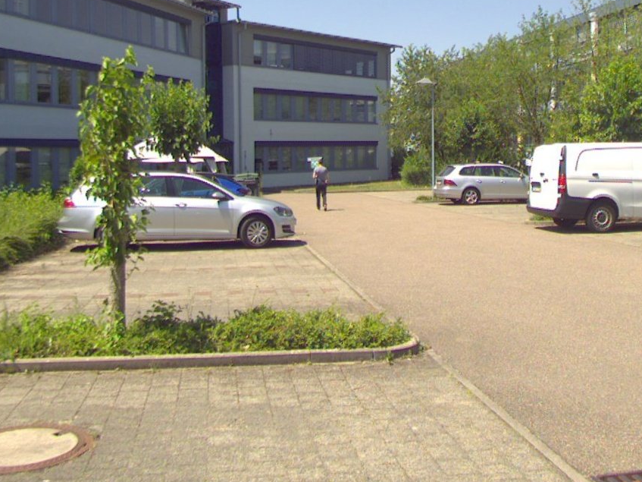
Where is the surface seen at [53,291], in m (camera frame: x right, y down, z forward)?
(-3.26, 0.58, 9.45)

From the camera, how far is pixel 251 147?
4596cm

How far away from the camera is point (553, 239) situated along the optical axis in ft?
46.8

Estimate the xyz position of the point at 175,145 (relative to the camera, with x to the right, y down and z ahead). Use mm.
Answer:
(-3193, -2027, 16590)

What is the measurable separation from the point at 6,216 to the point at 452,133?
62.3 feet

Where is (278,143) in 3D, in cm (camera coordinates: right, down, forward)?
(-268, -600, 4785)

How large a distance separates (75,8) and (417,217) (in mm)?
19115

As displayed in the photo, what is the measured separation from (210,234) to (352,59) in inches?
1577

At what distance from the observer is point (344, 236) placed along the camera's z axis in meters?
16.1

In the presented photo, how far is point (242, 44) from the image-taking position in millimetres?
44866

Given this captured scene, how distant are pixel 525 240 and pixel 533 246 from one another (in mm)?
963

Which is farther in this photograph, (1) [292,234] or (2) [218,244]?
(1) [292,234]

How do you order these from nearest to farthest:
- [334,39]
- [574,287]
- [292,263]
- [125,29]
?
[574,287] → [292,263] → [125,29] → [334,39]

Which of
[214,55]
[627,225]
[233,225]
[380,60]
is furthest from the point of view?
[380,60]

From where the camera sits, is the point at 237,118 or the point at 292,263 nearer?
the point at 292,263

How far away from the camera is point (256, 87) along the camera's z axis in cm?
4587

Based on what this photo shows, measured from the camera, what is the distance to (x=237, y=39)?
44490mm

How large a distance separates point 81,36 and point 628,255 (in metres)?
26.5

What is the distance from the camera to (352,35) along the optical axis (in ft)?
167

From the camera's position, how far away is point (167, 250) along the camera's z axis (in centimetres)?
1429

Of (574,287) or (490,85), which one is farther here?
(490,85)

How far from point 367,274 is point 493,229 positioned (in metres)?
6.55

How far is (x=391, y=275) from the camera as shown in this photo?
1042cm
